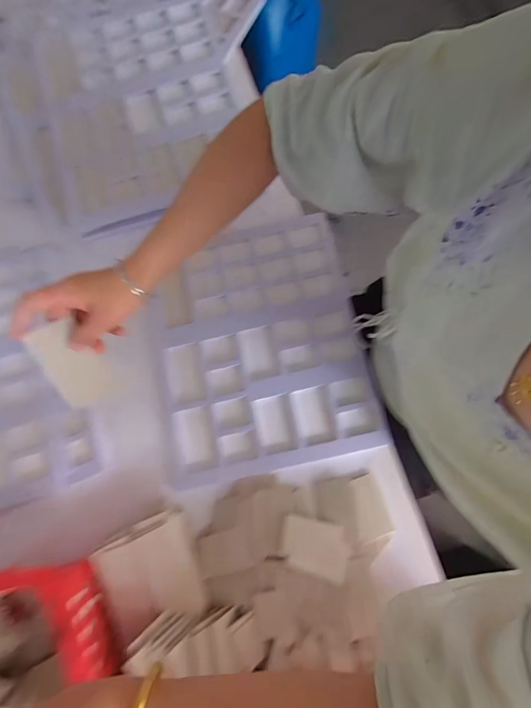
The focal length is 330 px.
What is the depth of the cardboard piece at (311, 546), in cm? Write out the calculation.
Edge pixels: (281, 541), (349, 558)
True size: about 10.3 cm
Size in pixels = sqrt((349 - 281)^2 + (558 - 541)^2) = 70 px
Depth = focal length * true size / size in pixels = 330 * 10.3 / 70 = 48.6 cm
